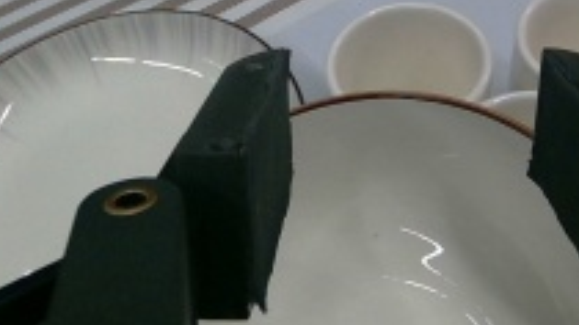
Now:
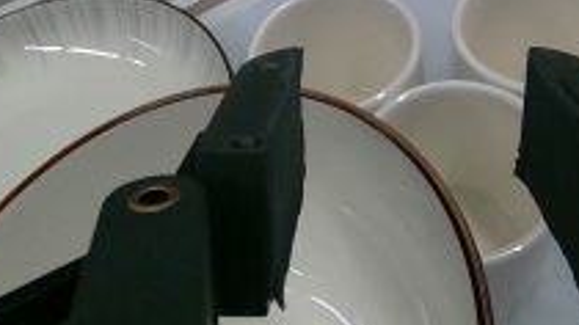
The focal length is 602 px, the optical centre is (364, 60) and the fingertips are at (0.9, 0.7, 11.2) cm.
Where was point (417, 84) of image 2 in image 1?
[494, 95]
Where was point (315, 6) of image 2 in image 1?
[388, 22]
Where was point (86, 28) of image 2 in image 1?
[139, 44]
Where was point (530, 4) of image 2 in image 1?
out of view
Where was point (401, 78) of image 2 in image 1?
[478, 90]
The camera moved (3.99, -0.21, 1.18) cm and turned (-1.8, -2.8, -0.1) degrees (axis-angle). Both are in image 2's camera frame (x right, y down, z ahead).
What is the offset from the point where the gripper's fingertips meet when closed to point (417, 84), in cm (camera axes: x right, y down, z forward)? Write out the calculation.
Match in image 1: (494, 95)
Lens distortion: small
With the camera's turn undone = (494, 95) rotated by (1.8, 2.8, 0.1) degrees = (525, 77)
Disparity in x = 525 − 417 = 108 px
Pixels from centre = 525 − 364 = 161 px
Depth = (focal length × move right − pixels from centre × move ahead) ÷ disparity = (602 × 3.99 − 161 × 1.18) ÷ 108 = (2401.98 − 189.98) ÷ 108 = 2212 ÷ 108 = 20.5 cm
Right of the camera = (x − centre x) × depth ÷ focal length = (417 − 364) × 20.5 ÷ 602 = 1.8 cm
Down from the camera = (y − centre y) × depth ÷ focal length = (84 − 60) × 20.5 ÷ 602 = 0.8 cm
Offset = (right, down, depth) − fingertips = (1.8, 0.8, 20.5) − (0.9, 0.7, 11.2) = (0.9, 0.1, 9.3) cm
Between the fingers? no
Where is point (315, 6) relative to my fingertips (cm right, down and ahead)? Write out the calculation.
Match in image 1: (388, 22)
Lens distortion: small
With the camera's turn undone = (388, 22) rotated by (1.8, 2.8, 0.1) degrees = (418, 3)
Disparity in x = 418 − 315 = 103 px
Pixels from centre = 418 − 364 = 54 px
Depth = (focal length × move right − pixels from centre × move ahead) ÷ disparity = (602 × 3.99 − 54 × 1.18) ÷ 103 = (2401.98 − 63.72) ÷ 103 = 2338.26 ÷ 103 = 22.7 cm
Right of the camera = (x − centre x) × depth ÷ focal length = (315 − 364) × 22.7 ÷ 602 = -1.8 cm
Down from the camera = (y − centre y) × depth ÷ focal length = (6 − 60) × 22.7 ÷ 602 = -2.0 cm
Offset = (right, down, depth) − fingertips = (-1.8, -2.0, 22.7) − (0.9, 0.7, 11.2) = (-2.7, -2.7, 11.5) cm
Between the fingers? no
